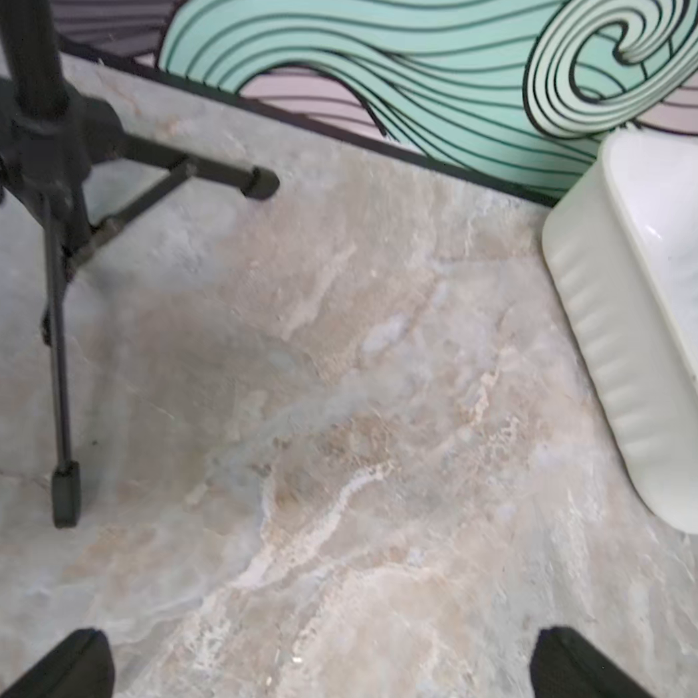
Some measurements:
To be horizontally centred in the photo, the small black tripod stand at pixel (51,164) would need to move right.
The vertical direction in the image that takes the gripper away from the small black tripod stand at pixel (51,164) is down.
